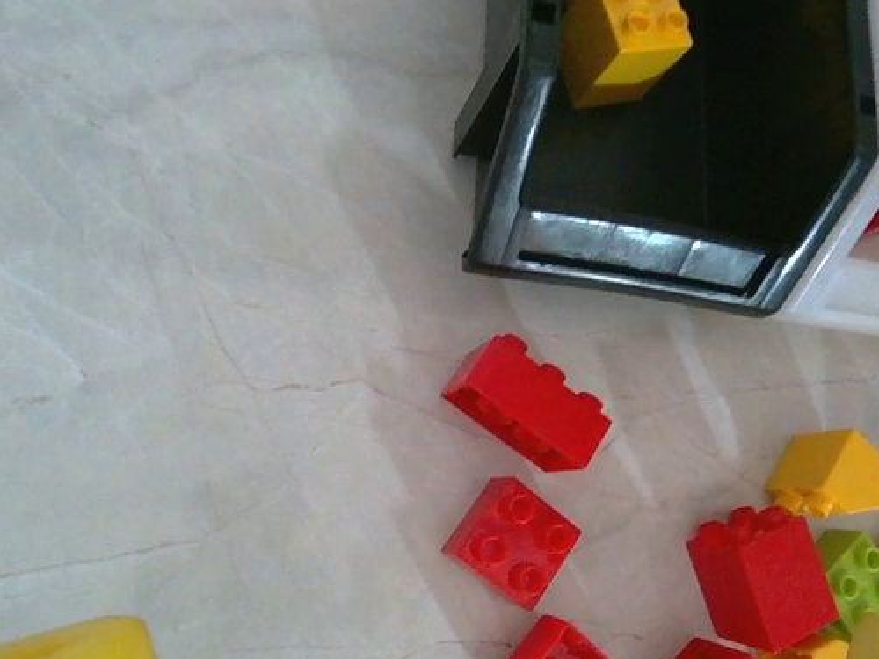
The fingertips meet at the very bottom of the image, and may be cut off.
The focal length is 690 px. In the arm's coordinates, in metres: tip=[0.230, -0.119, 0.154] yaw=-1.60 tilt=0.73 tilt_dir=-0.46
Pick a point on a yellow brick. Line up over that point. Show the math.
Yellow brick: at (626, 32)
Going straight down, the gripper lands at: (344, 579)
Error right in the picture ≈ 0.081 m
Error up in the picture ≈ 0.182 m
Picture right, in the arm's axes = (cos(yaw), sin(yaw)) = (cos(-1.60), sin(-1.60)) = (-0.029, -1.000)
Picture up, in the arm's axes = (-sin(yaw), cos(yaw)) = (1.000, -0.029)
Move = error right · picture right + error up · picture up = 0.081 · (-0.029, -1.000) + 0.182 · (1.000, -0.029) = (0.180, -0.086) m
Goal = tip + move = (0.230, -0.119) + (0.180, -0.086) = (0.410, -0.205) m
Length of the move = √(0.180² + (-0.086)²) = 0.199 m
Lined up before the move (within 0.02 m)? 0.199 ≥ 0.02, so no
